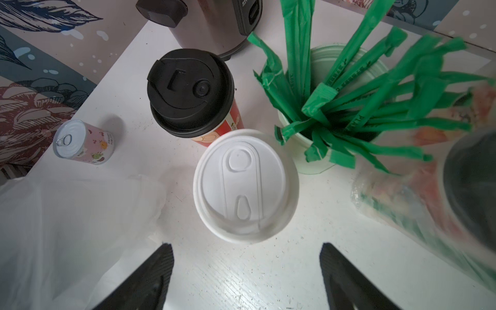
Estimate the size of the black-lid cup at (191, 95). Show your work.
True size ≈ 8.3 cm
Edges: (181, 48), (200, 135)
Size in the image = sqrt((200 - 181)^2 + (135 - 48)^2) = 89 px
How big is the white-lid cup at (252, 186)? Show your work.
True size ≈ 8.7 cm
Edges: (193, 186), (299, 186)
Size in the image = 299 - 193 = 106 px
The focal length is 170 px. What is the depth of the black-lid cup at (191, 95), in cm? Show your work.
Depth = focal length * true size / size in the image = 170 * 8.3 / 89 = 15.9 cm
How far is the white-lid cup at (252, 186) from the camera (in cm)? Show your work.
Depth = focal length * true size / size in the image = 170 * 8.7 / 106 = 14.0 cm
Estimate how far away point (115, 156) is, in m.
0.380
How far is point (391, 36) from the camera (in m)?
0.141
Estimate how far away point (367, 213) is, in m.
0.262
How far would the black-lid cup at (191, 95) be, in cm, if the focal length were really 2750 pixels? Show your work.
Depth = focal length * true size / size in the image = 2750 * 8.3 / 89 = 256.5 cm
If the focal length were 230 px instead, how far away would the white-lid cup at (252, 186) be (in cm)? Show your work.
Depth = focal length * true size / size in the image = 230 * 8.7 / 106 = 18.9 cm
